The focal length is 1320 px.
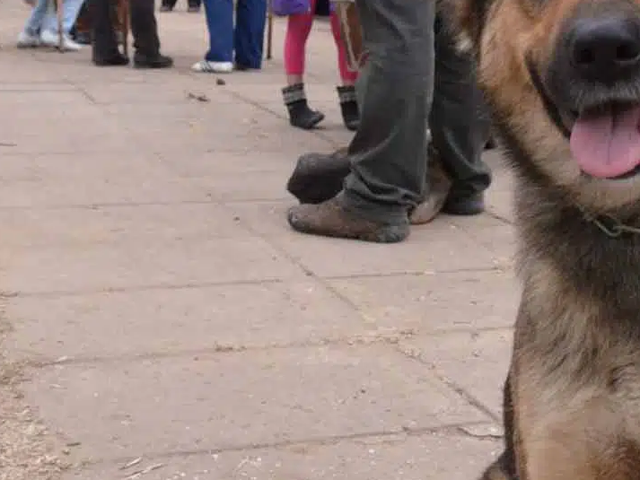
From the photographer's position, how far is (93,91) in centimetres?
1019

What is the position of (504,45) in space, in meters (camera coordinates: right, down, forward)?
(0.38, -0.40, 2.66)

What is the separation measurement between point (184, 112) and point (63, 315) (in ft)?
15.9

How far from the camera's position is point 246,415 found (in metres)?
3.58

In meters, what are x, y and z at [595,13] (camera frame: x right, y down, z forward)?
(0.50, -0.41, 2.33)

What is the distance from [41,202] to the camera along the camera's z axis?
6277mm

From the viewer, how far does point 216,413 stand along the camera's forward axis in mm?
3595

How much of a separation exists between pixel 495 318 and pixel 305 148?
353 centimetres

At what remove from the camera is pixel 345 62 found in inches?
329

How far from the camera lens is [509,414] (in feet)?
8.07

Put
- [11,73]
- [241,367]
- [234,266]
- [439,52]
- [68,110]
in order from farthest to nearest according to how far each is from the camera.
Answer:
[11,73], [68,110], [439,52], [234,266], [241,367]

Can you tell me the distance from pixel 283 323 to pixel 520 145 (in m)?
1.93

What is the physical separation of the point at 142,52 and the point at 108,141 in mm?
4146

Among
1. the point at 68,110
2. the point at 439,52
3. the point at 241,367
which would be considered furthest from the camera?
the point at 68,110

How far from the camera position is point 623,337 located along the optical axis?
2227 mm

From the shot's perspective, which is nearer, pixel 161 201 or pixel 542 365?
pixel 542 365

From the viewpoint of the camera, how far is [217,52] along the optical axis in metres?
11.7

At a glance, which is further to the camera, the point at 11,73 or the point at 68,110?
the point at 11,73

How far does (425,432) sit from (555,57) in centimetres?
136

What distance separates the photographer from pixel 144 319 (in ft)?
14.5

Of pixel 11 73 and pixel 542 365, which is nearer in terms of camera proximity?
pixel 542 365

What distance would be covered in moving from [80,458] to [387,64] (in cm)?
256

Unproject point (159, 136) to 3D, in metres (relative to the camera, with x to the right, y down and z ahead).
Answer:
(-0.98, -0.64, 8.16)
